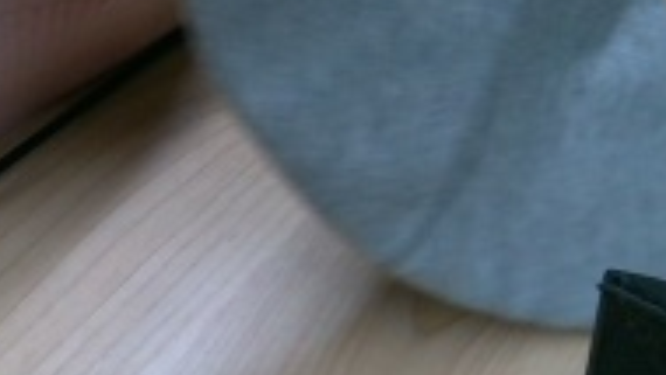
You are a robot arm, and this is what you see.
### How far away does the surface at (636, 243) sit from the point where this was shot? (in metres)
That's 0.26 m.

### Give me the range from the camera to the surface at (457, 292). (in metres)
Its depth is about 0.21 m.

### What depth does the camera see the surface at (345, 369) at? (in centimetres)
About 20 cm.

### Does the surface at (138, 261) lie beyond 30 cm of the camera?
No.

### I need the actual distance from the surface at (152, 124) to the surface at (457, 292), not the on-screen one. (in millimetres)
106 mm or so.

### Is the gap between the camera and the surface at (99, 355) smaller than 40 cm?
Yes.

